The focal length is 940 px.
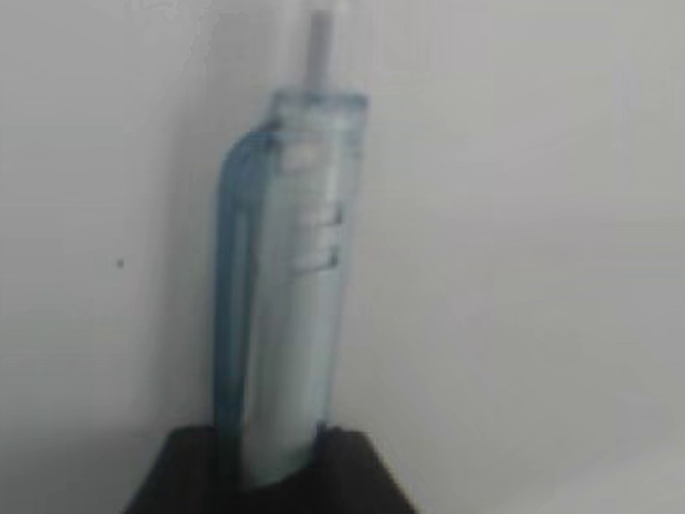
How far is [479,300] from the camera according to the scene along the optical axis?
0.388ft

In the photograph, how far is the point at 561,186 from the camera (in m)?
0.116

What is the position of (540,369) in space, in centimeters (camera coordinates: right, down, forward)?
(2.5, 1.4, 12.1)

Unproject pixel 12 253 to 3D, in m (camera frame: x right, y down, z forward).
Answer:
(-0.039, 0.000, 0.108)

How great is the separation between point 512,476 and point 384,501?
0.031m

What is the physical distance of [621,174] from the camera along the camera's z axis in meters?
0.117

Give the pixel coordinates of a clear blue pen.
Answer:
(292, 306)

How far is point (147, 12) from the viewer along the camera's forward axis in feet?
0.343

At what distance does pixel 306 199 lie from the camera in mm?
104

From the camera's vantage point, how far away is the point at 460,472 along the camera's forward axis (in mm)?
123

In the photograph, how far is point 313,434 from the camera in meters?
0.111

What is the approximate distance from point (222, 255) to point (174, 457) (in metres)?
0.024

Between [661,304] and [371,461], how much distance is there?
0.138 feet

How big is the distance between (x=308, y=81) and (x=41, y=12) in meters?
0.031

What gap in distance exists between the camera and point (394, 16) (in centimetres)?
10.9
